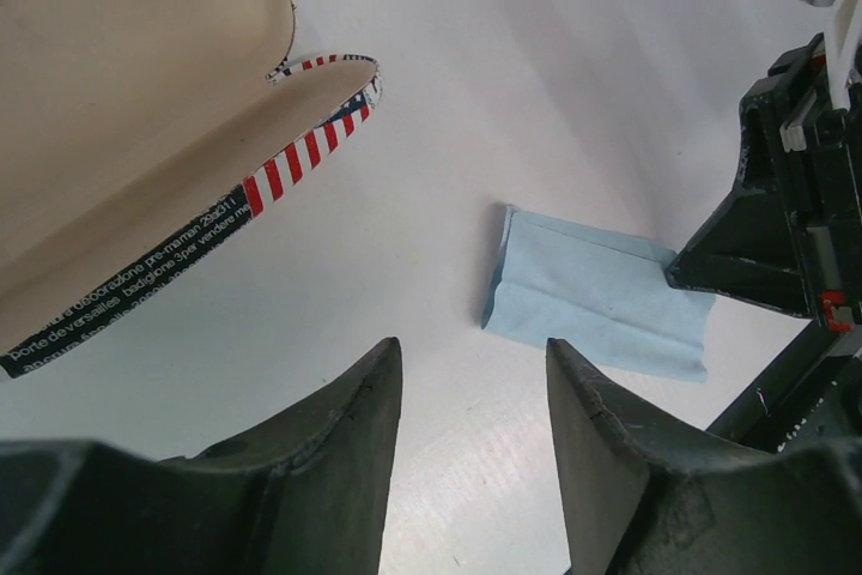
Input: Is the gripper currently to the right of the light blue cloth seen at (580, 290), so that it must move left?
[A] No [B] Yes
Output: [A]
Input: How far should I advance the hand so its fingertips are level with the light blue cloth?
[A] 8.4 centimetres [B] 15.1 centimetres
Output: [A]
